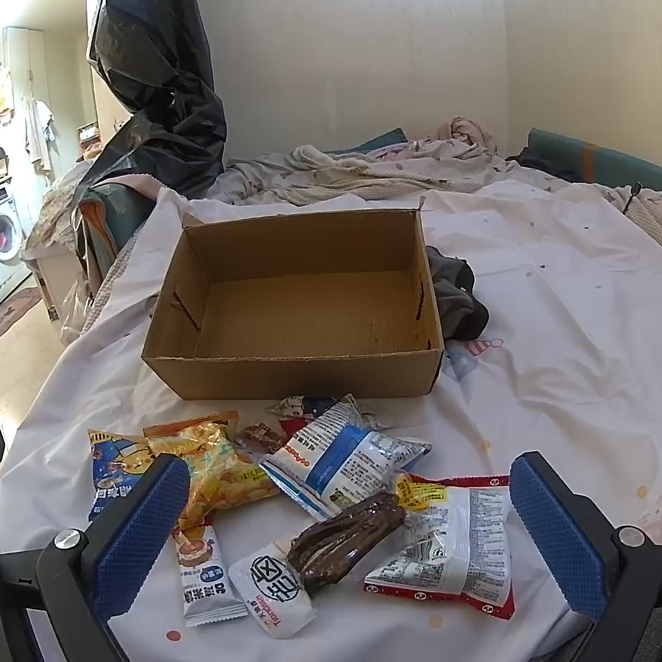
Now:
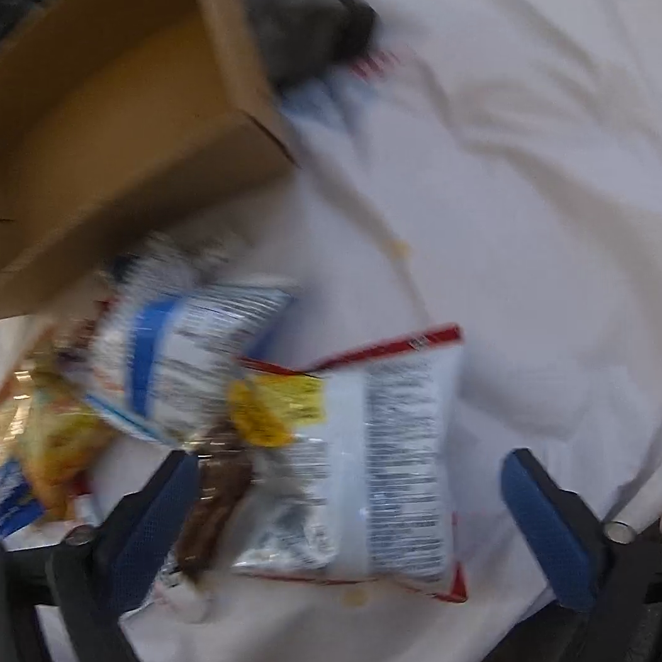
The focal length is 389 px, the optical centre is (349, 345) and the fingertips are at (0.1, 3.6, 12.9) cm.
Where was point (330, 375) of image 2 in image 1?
[450, 486]
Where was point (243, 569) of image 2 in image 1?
[374, 579]
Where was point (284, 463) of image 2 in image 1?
[421, 518]
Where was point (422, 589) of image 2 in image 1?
[487, 602]
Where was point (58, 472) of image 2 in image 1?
[213, 497]
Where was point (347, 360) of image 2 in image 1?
[457, 483]
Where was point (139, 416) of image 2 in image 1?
[310, 484]
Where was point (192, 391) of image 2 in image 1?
[370, 476]
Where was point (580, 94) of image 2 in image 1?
[591, 377]
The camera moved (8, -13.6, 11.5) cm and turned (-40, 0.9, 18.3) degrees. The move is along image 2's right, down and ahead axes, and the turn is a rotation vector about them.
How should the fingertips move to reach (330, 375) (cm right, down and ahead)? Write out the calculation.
Same point in image 1: (450, 486)
Lens distortion: small
Without the rotation = (450, 486) rotated by (40, -0.9, -18.3) degrees = (441, 167)
Disparity in y = 167 - 375 = -208 px
Pixels from centre = 167 - 345 = -178 px
Depth = (focal length · move down - pixels from centre · move ahead) / disparity = (389 · (-13.6) - (-178) · 11.5) / (-208) = (-5290.4 - (-2047)) / (-208) = -3243.4 / (-208) = 15.6 cm
Right of the camera = (x - centre x) · depth / focal length = (330 - 349) · 15.6 / 389 = -0.8 cm
Down from the camera = (y - centre y) · depth / focal length = (375 - 345) · 15.6 / 389 = 1.2 cm
From the fingertips = (right, down, depth) - fingertips = (-0.8, 1.2, 15.6) - (0.1, 3.6, 12.9) = (-0.9, -2.4, 2.7) cm
Is that point where the fingertips would close? no
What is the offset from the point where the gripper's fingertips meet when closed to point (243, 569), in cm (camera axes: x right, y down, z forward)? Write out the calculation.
Same point in image 1: (374, 579)
Lens distortion: noticeable, but triangulation still works here
Without the rotation = (374, 579) rotated by (40, -0.9, -18.3) degrees = (387, 272)
Disparity in y = 272 - 569 = -297 px
Pixels from centre = 272 - 345 = -73 px
Depth = (focal length · move down - pixels from centre · move ahead) / disparity = (389 · (-13.6) - (-73) · 11.5) / (-297) = (-5290.4 - (-839.5)) / (-297) = -4450.9 / (-297) = 15.0 cm
Right of the camera ≈ -4.8 cm
Down from the camera ≈ 10.1 cm
From the fingertips = (right, down, depth) - fingertips = (-4.8, 10.1, 15.0) - (0.1, 3.6, 12.9) = (-4.9, 6.5, 2.1) cm
Is that point where the fingertips would close? no
